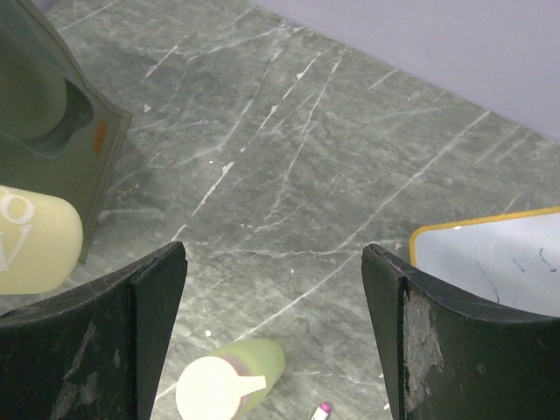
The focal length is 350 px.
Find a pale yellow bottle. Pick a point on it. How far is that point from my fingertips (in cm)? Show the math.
Where the fingertips would meet: at (279, 246), depth ≈ 14.9 cm
Pale yellow bottle: at (41, 234), depth ≈ 24.0 cm
Forward = object depth − fingertip depth = 24.0 − 14.9 = 9.1 cm
Right of the fingertips ≈ -16.9 cm
Down from the fingertips ≈ 0.2 cm
Total distance = √(forward² + right² + down²) = √(9.1² + (-16.9)² + 0.2²) = 19.2 cm
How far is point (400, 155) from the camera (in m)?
0.490
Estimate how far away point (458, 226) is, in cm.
39.1
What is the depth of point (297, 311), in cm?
43.0
